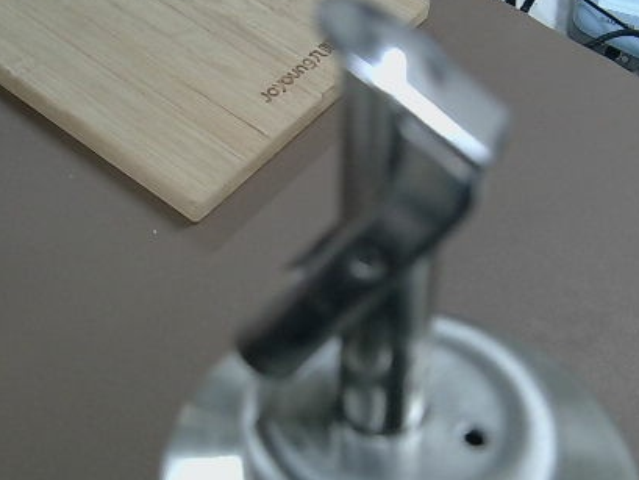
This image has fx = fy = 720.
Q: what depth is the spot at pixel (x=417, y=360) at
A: 0.125 m
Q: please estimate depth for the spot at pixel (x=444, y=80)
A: 0.106 m
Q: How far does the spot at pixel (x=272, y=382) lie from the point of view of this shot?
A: 0.136 m
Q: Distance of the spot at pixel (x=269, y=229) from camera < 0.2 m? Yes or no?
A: No
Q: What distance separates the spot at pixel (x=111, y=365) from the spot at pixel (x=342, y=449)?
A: 0.229 m
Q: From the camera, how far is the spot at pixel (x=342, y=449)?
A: 0.131 m
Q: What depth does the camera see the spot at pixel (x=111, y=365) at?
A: 0.335 m
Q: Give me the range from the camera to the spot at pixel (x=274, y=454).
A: 0.131 m
